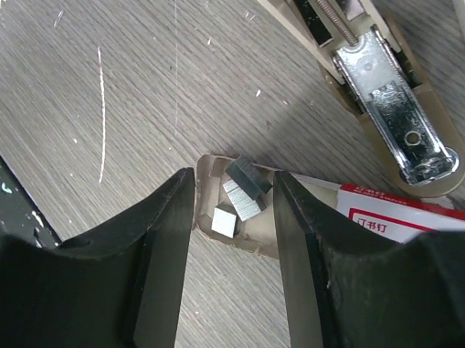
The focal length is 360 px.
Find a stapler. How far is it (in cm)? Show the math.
Location: (354, 43)
Endpoints: (320, 68), (385, 19)
Apparent size = sqrt((385 - 320)^2 + (68 - 19)^2) = 81 px
True size ≈ 2.4 cm
Distance from the camera = focal length * true size / apparent size = 360 * 2.4 / 81 = 10.7 cm
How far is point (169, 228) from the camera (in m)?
0.095
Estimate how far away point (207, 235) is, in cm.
18.1
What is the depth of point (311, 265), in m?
0.073
